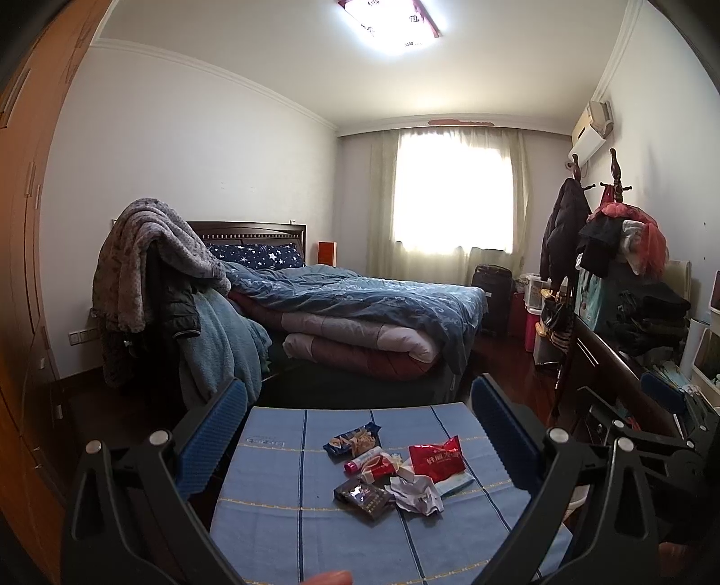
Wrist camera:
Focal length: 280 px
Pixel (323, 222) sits 3.62 metres from the camera.
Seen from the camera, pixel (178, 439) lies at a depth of 0.07 metres.
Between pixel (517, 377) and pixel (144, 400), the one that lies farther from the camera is pixel (517, 377).
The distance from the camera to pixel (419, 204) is 3.28 metres.
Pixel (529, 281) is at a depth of 2.28 metres.
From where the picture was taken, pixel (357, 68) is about 1.94 metres away.
